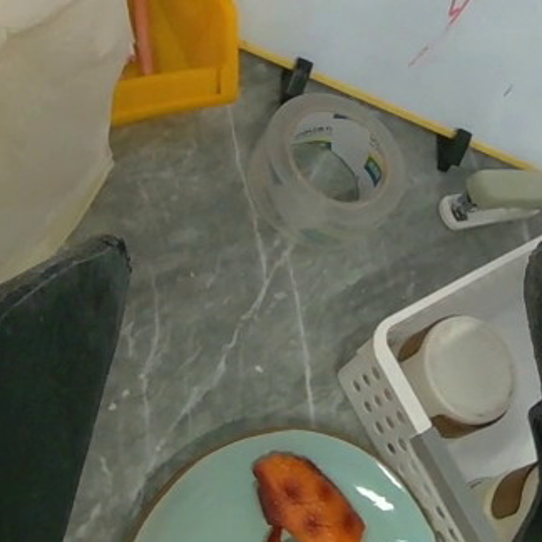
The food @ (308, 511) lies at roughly 408 mm from the camera.
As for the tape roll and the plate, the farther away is the tape roll.
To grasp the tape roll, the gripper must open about 107 mm.
